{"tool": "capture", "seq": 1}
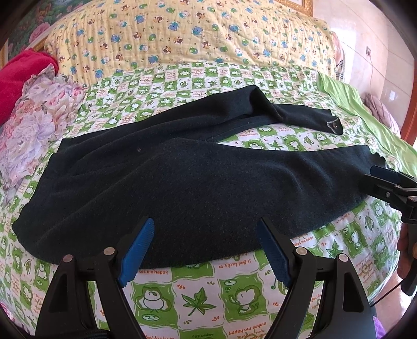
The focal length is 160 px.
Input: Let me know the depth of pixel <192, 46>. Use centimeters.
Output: 40.4 centimetres from the camera.
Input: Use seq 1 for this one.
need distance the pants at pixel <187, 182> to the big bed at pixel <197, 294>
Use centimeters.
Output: 11.3 centimetres
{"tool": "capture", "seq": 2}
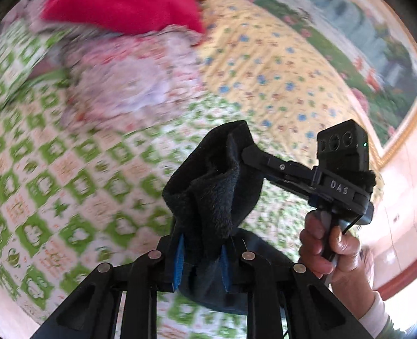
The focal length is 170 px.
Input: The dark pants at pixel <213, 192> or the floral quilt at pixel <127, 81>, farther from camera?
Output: It's the floral quilt.
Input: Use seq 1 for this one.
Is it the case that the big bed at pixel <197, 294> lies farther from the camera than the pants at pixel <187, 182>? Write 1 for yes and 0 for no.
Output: 0
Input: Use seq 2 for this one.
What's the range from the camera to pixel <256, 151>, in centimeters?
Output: That's 15.3 centimetres.
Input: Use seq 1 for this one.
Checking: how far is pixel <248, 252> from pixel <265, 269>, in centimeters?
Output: roughly 2.6 centimetres
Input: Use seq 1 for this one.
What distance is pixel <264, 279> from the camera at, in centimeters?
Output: About 11.8 centimetres from the camera.
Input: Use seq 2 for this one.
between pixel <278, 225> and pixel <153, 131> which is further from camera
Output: Pixel <278, 225>, it's more distant.
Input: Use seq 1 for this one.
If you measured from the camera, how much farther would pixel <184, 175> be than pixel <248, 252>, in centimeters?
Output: 4.4 centimetres behind.
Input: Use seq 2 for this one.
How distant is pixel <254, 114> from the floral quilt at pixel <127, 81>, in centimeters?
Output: 45.0 centimetres
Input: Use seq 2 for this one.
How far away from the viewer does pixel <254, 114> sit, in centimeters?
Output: Its depth is about 58.7 centimetres.
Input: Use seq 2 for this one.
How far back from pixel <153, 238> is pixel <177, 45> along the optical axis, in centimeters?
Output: 16.3 centimetres.
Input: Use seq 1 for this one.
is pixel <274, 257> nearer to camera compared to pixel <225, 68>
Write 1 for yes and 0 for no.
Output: 1
